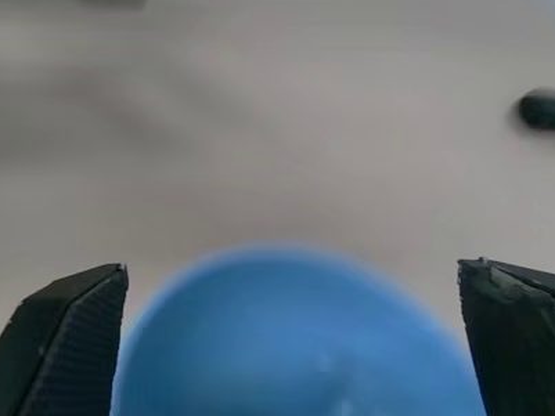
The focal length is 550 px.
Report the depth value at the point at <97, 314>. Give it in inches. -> 3.3 inches
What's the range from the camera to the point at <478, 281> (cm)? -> 9.6 centimetres
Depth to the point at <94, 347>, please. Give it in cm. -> 8.1 centimetres
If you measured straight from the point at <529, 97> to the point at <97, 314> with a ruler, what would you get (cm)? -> 49.5 centimetres
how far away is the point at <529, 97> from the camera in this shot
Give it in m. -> 0.495 metres
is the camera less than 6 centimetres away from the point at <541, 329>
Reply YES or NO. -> NO
